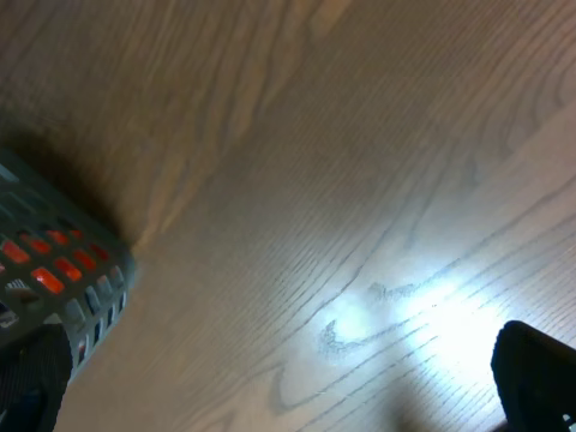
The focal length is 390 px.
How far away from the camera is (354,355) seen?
39.0cm

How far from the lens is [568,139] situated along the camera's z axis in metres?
0.313

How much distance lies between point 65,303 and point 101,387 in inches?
8.90

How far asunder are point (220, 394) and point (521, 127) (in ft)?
1.276

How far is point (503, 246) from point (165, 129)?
319 millimetres

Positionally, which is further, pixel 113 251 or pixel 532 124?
pixel 113 251

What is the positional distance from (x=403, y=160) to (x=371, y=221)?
0.060 meters

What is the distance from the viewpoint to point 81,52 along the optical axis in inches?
13.41

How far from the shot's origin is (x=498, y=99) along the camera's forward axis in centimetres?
31.1

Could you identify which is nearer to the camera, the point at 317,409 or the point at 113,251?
the point at 113,251

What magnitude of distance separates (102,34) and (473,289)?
1.318ft

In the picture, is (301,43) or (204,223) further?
(204,223)

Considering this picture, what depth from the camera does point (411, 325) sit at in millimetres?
374

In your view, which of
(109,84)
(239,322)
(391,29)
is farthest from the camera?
(239,322)

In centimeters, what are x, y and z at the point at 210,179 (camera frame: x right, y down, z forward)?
(-7.1, -3.4, 35.8)

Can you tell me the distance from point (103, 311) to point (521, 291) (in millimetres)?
362

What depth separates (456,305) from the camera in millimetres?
363

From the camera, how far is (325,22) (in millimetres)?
311

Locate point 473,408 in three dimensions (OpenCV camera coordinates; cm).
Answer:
(18.6, 19.4, 39.1)

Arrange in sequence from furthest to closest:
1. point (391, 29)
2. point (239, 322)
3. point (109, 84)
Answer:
point (239, 322) > point (109, 84) > point (391, 29)

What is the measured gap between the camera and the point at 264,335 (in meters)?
0.396

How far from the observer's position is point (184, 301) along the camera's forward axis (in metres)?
0.396

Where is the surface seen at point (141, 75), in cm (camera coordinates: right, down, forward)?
(-13.0, -12.4, 34.0)
